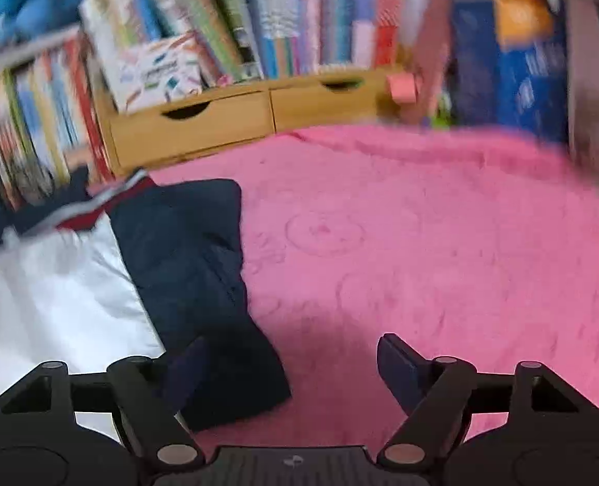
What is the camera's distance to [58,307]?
198mm

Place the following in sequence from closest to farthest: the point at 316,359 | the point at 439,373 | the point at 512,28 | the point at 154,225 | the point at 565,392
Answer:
1. the point at 565,392
2. the point at 439,373
3. the point at 316,359
4. the point at 154,225
5. the point at 512,28

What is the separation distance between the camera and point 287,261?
0.277 meters

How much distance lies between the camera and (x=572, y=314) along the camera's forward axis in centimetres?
18.6

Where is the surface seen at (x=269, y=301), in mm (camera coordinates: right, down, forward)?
(-18, 36, 239)

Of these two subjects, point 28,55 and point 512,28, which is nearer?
point 512,28

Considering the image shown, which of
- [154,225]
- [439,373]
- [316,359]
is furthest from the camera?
[154,225]

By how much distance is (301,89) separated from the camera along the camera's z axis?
0.537m

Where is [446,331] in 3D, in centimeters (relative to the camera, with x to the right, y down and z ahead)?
(8.0, 4.8, 19.7)

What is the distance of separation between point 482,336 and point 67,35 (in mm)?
602

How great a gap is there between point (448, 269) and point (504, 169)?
0.605 ft

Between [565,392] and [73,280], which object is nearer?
[565,392]

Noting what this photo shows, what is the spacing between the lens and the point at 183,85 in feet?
1.642

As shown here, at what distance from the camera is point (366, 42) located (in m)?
0.569

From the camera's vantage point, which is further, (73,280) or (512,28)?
(512,28)

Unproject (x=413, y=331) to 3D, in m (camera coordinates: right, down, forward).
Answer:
(0.062, 0.048, 0.200)

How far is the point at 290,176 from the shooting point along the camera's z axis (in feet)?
1.375

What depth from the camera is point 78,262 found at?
0.224 metres

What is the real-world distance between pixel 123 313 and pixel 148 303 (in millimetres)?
16

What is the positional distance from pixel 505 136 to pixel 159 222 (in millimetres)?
356

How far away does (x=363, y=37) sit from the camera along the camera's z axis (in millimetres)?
563

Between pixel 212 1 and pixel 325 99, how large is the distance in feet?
0.793

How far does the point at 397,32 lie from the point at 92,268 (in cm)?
58.2
